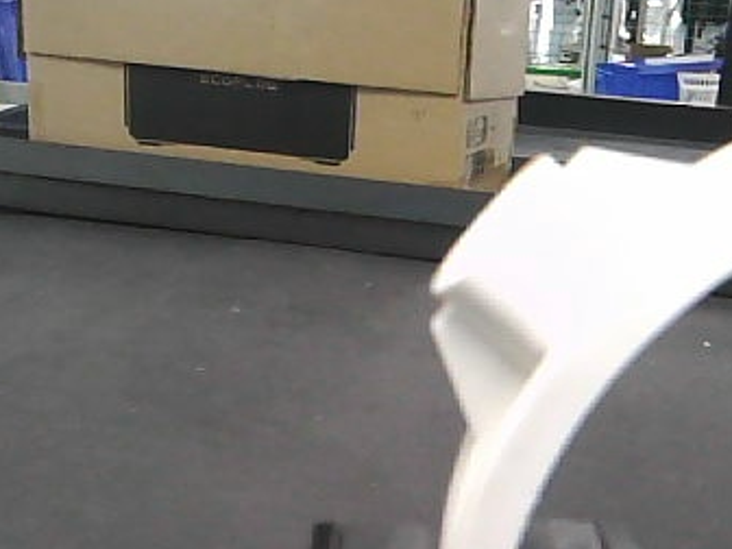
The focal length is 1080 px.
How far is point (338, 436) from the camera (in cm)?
73.0
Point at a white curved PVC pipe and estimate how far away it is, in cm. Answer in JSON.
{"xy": [600, 247], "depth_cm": 9.4}
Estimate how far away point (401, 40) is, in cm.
98.6
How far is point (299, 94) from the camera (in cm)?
102.9
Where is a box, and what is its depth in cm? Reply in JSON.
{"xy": [351, 59], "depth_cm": 100.2}
